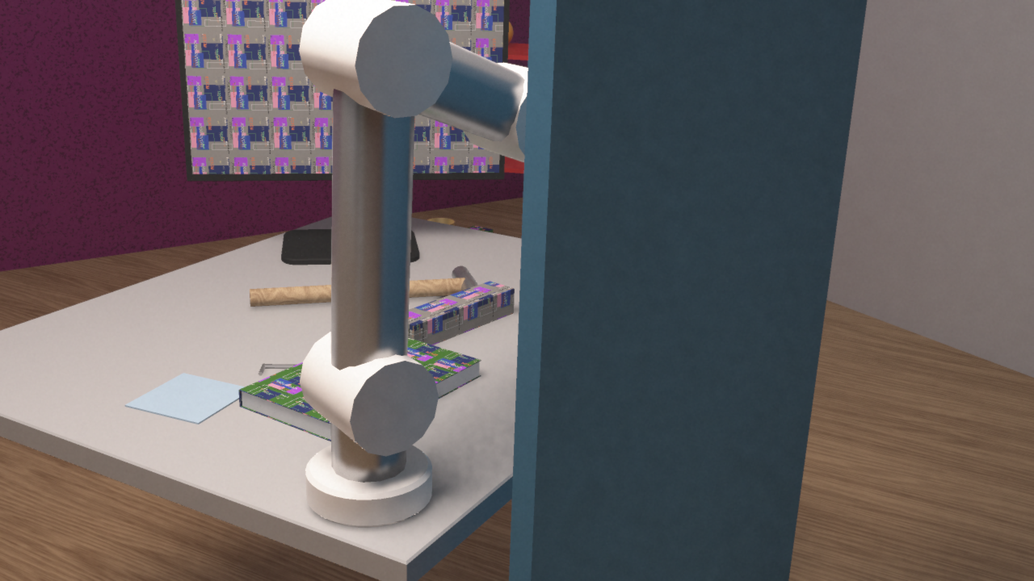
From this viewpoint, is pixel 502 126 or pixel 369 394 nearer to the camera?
pixel 369 394

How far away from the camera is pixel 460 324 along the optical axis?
1.467 m

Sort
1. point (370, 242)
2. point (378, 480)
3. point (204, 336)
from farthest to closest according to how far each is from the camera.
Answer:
1. point (204, 336)
2. point (378, 480)
3. point (370, 242)

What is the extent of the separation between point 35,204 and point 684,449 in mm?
3239

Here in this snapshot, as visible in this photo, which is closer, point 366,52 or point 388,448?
point 366,52

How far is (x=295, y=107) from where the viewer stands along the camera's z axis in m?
1.724

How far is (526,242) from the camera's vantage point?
796 mm

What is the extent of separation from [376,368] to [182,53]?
90.7 cm

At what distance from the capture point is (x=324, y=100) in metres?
1.727

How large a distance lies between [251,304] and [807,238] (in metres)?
0.771

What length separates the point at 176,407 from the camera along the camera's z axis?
1.228 m

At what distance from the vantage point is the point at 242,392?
48.60 inches

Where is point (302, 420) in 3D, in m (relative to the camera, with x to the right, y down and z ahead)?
(-0.232, 0.140, 1.188)

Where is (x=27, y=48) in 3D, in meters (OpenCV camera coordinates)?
(-1.622, -0.802, 3.643)

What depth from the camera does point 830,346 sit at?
339.8cm

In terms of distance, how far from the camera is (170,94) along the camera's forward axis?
3.957 meters

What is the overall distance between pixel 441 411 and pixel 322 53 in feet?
1.580

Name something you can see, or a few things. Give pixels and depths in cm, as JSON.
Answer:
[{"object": "box", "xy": [460, 312], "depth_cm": 146.0}]
